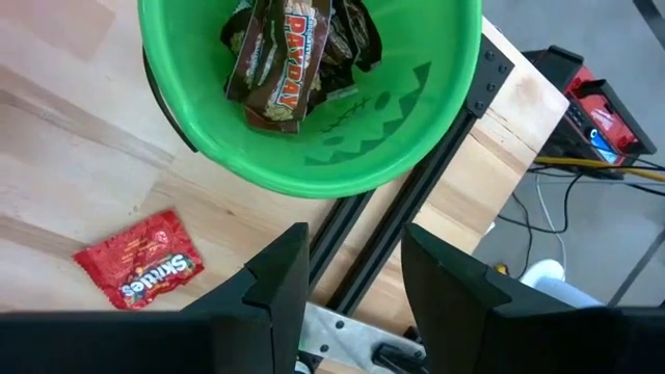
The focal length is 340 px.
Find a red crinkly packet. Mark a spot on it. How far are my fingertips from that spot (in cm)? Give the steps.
Where the fingertips would meet: at (363, 242), depth ≈ 10.9 cm
Red crinkly packet: at (137, 265), depth ≈ 28.6 cm
Ahead = object depth − fingertip depth = 28.6 − 10.9 = 17.7 cm
Right of the fingertips ≈ -17.5 cm
Down from the fingertips ≈ 5.0 cm
Straight-line distance = √(ahead² + right² + down²) = √(17.7² + (-17.5)² + 5.0²) = 25.4 cm
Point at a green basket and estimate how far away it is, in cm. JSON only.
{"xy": [370, 133], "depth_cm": 22.9}
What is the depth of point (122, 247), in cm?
28.1
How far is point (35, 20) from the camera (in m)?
0.23
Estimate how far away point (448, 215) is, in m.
0.37
